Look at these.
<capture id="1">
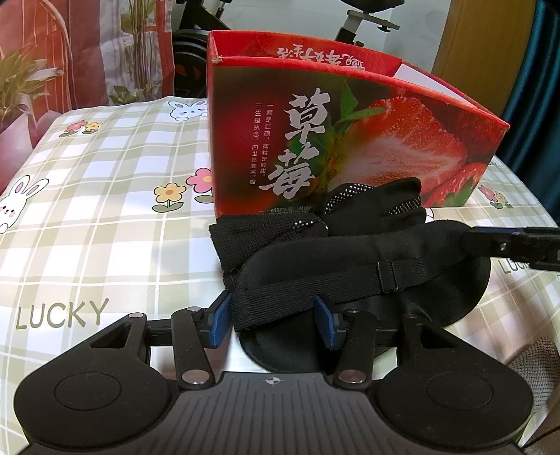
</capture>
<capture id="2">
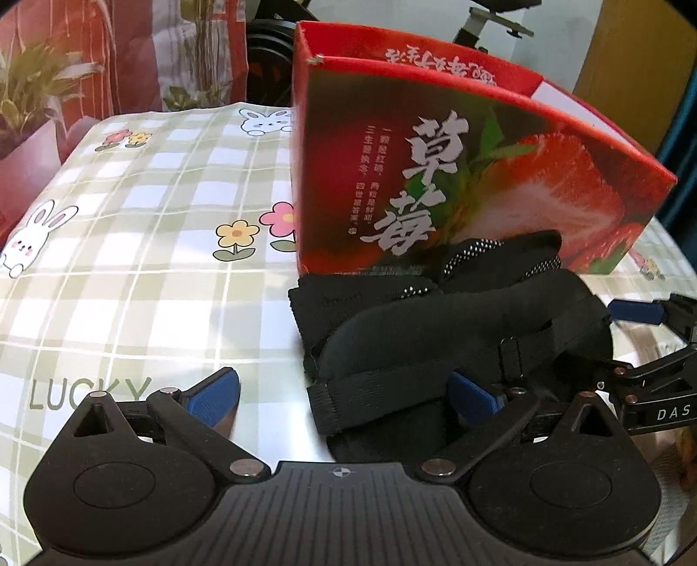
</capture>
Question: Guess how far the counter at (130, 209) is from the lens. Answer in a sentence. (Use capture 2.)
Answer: The estimated depth of the counter at (130, 209) from the camera is 223 millimeters.

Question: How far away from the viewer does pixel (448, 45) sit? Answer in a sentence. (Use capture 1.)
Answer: Seen from the camera, pixel (448, 45) lies at a depth of 516 millimeters.

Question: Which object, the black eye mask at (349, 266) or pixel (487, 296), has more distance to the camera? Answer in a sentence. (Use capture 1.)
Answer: Checking the black eye mask at (349, 266) against pixel (487, 296), the farther from the camera turns out to be pixel (487, 296).

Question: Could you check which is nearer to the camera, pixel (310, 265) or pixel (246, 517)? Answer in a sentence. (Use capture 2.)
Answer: Weighing pixel (310, 265) against pixel (246, 517) for camera distance, the nearer is pixel (246, 517).

